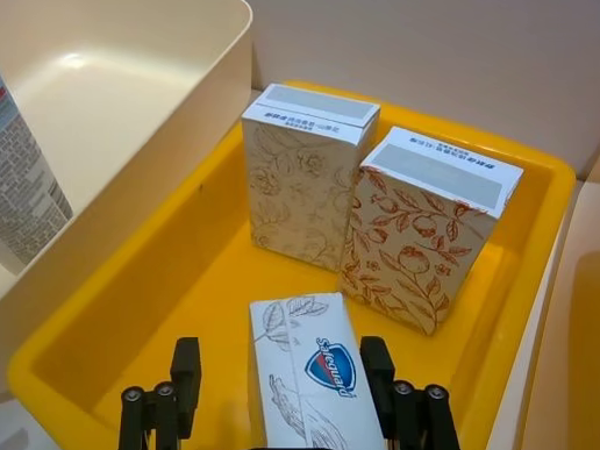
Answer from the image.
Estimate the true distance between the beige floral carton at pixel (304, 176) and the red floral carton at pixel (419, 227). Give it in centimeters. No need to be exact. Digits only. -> 7
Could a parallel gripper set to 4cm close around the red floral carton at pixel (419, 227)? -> No.
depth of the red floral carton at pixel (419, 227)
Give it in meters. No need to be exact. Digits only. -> 0.21
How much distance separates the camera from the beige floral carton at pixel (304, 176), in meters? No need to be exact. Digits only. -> 0.24
